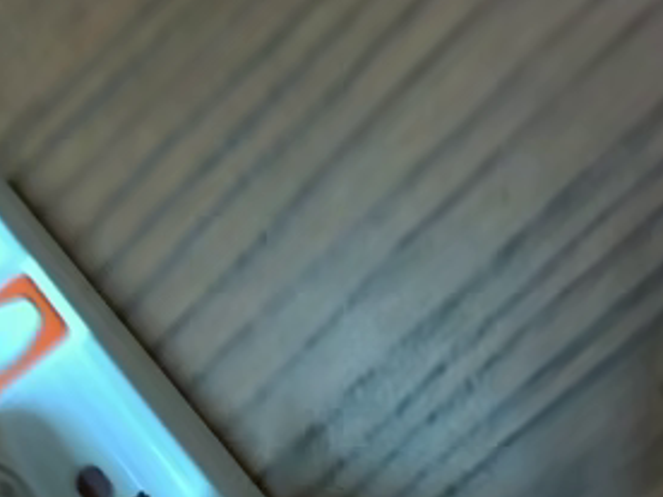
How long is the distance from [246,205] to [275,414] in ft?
0.126

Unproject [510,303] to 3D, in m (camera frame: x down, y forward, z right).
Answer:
(0.009, 0.131, 0.027)

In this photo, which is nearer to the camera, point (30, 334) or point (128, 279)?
point (30, 334)

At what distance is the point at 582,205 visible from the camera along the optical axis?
0.132m

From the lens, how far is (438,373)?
13.1 centimetres

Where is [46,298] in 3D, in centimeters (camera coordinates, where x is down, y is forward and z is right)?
(0.9, 12.8, -4.9)

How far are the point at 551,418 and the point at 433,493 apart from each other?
0.070ft

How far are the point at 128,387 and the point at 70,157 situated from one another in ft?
0.190

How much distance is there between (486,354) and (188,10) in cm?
8.8

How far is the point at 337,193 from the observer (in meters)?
0.141

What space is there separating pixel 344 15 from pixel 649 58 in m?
0.051

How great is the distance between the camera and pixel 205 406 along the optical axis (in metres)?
0.139

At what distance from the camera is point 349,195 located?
0.462 feet

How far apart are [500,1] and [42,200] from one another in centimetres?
9.5

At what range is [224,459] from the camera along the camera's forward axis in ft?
0.426

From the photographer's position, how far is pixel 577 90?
135mm

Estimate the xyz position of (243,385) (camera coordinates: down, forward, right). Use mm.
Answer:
(24, 138, -16)

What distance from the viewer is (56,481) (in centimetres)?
10.8

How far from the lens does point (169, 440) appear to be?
11.9 centimetres
